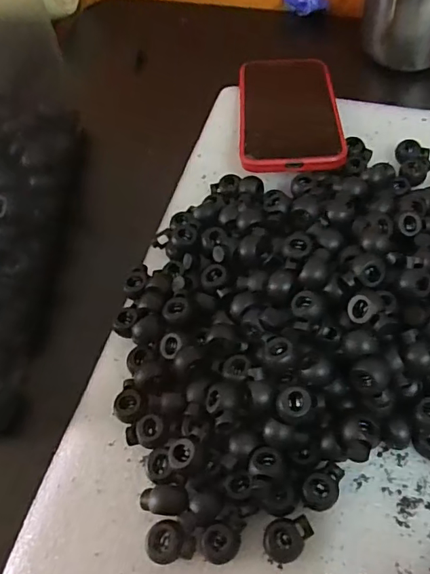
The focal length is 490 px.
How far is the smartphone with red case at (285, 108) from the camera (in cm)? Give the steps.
Endpoints: (292, 59), (292, 171)
Physical span ≈ 8.1 cm
Span in the image = 171 − 59 = 112 px
Distance = focal length × physical span ÷ span in the image = 490 × 8.1 ÷ 112 = 35.4 cm
